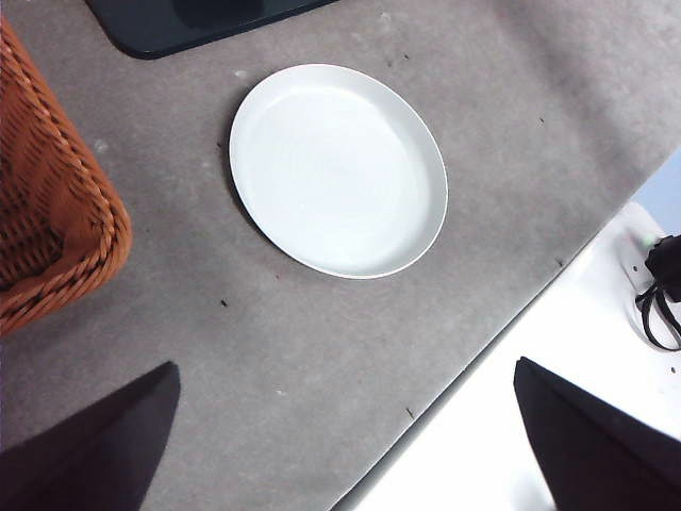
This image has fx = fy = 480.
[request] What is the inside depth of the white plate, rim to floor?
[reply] around 1.3 cm
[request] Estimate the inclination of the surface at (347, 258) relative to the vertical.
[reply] around 81 degrees
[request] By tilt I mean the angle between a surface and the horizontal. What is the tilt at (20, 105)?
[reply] around 66 degrees
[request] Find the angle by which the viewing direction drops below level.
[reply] around 62 degrees
